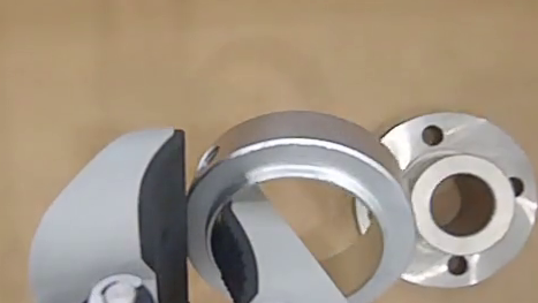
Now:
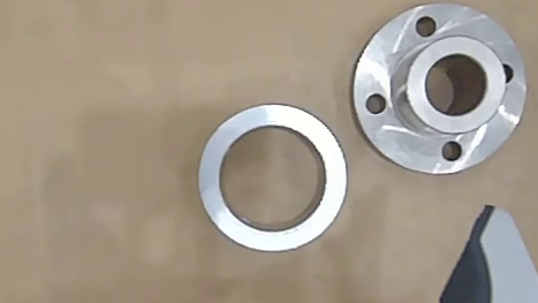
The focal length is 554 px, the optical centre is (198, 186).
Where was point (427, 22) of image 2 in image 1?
[434, 131]
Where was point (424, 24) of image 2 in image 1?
[431, 133]
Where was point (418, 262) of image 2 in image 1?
out of view
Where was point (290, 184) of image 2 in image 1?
hidden
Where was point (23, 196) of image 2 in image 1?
[14, 288]
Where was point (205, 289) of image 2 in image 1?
out of view
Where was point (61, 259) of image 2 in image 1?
out of view
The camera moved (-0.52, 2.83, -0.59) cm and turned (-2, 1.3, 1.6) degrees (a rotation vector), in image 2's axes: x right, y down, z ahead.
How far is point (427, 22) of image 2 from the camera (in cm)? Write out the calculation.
Match in image 1: (434, 131)
Lens distortion: small
Without the rotation = (434, 131) rotated by (2, -1.3, -1.6) degrees = (418, 106)
Parallax in y = 106 - 22 = 84 px
Pixels from centre = 106 - 186 = -80 px
Depth = (focal length * move down - pixels from centre * move ahead) / parallax = (554 * 2.83 - (-80) * (-0.59)) / 84 = (1567.82 - 47.2) / 84 = 1520.62 / 84 = 18.1 cm
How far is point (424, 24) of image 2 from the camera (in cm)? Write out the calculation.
Match in image 1: (431, 133)
Lens distortion: small
Without the rotation = (431, 133) rotated by (2, -1.3, -1.6) degrees = (415, 108)
Parallax in y = 108 - 24 = 84 px
Pixels from centre = 108 - 186 = -78 px
Depth = (focal length * move down - pixels from centre * move ahead) / parallax = (554 * 2.83 - (-78) * (-0.59)) / 84 = (1567.82 - 46.02) / 84 = 1521.8 / 84 = 18.1 cm
